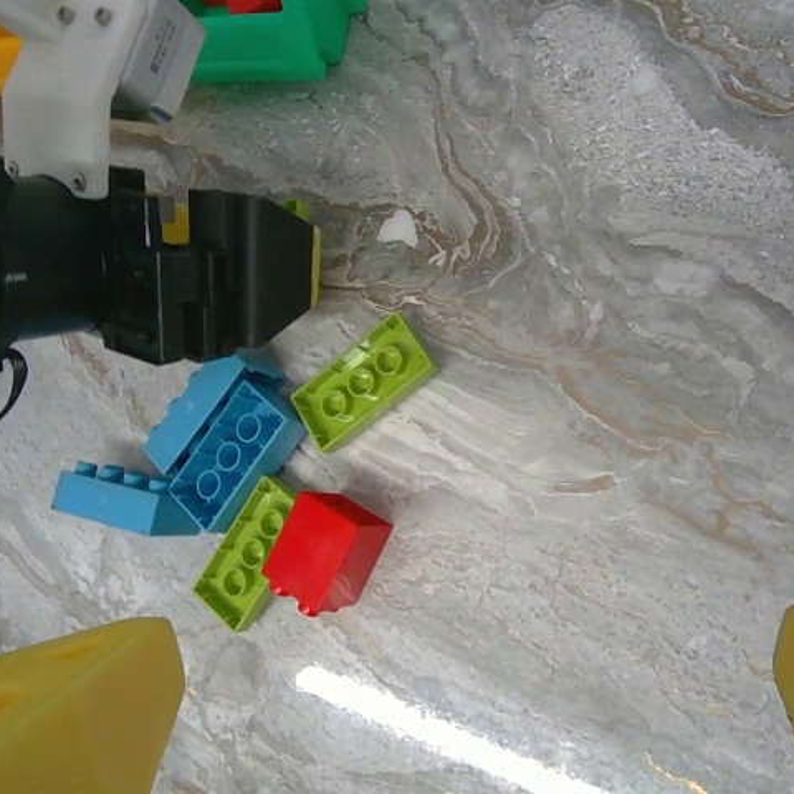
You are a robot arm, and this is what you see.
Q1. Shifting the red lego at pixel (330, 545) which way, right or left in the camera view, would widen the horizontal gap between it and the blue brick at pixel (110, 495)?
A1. Right.

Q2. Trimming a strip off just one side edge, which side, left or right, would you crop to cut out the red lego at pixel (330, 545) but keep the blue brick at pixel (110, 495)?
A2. Right.

